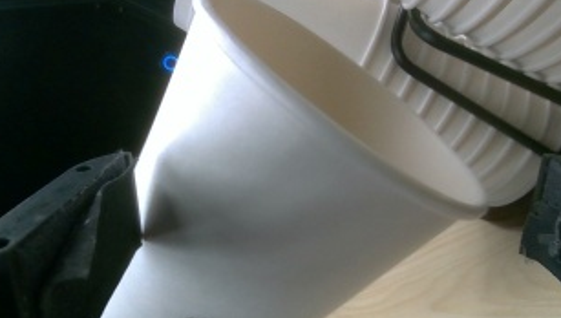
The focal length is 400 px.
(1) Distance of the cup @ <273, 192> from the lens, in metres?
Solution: 0.080 metres
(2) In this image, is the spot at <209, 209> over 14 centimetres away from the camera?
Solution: no
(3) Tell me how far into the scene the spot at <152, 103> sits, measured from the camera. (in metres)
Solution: 1.569 metres
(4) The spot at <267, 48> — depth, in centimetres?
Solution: 11.7 centimetres
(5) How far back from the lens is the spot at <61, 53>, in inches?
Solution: 61.0 inches
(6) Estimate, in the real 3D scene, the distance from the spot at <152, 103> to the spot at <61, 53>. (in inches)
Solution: 15.8 inches
